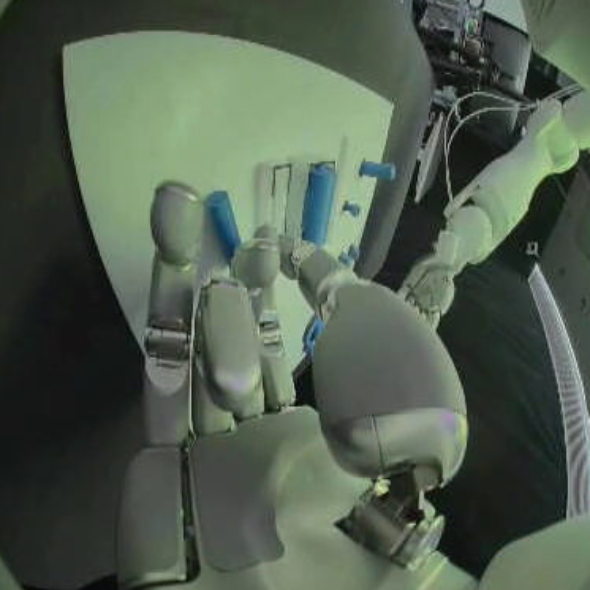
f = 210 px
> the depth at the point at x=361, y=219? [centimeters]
around 35.1 cm
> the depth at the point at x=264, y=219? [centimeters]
around 16.8 cm
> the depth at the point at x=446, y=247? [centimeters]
around 33.2 cm
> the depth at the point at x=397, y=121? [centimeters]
around 31.5 cm
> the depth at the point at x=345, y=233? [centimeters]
around 31.6 cm
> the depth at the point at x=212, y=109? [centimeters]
around 9.7 cm
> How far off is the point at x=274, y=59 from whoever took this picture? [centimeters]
around 10.6 cm
